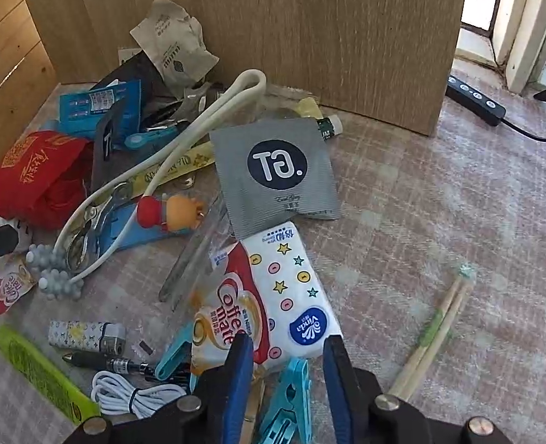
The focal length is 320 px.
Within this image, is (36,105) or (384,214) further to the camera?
(36,105)

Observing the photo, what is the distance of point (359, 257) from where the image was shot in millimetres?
191

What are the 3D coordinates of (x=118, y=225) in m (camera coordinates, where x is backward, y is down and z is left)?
(-0.237, 0.000, 0.125)

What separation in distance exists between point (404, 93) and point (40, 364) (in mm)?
341

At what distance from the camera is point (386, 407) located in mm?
69

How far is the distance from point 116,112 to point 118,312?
0.161 m

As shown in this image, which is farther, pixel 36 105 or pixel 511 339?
pixel 36 105

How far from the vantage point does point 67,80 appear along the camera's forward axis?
0.403m

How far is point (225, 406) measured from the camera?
74 mm

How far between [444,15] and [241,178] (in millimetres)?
166

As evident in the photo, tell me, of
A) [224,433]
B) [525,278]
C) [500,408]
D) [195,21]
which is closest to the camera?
[224,433]

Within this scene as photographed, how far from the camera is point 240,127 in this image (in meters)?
0.205

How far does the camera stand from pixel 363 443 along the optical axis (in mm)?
61

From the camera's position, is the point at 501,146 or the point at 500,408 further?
the point at 501,146

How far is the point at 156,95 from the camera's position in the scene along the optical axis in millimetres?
305

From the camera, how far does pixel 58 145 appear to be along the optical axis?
244 millimetres

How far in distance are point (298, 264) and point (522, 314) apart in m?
0.148

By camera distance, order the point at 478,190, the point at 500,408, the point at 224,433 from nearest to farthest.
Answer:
the point at 224,433 → the point at 500,408 → the point at 478,190

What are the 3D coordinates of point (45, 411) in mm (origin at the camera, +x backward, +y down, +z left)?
(-183, 151, 198)

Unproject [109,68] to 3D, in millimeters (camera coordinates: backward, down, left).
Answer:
(-337, -203, 209)

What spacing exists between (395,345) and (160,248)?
17.2 cm

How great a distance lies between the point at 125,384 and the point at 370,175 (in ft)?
0.714

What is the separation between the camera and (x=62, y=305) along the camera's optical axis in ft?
0.729
